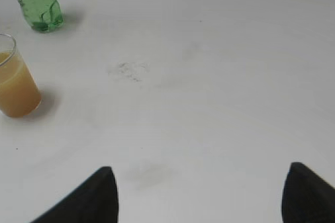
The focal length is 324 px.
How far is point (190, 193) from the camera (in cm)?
35.9
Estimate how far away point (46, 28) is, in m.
0.554
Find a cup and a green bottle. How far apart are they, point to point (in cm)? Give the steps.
Cup: pixel (11, 76), depth ~ 39.7 cm
Green bottle: pixel (36, 4), depth ~ 52.3 cm
Offset across the image ~ 13.7 cm
Depth offset = 52.3 - 39.7 = 12.6 cm
Total distance = sqrt(offset across the image**2 + depth offset**2) = sqrt(13.7**2 + 12.6**2) = 18.6 cm
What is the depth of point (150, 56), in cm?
50.4
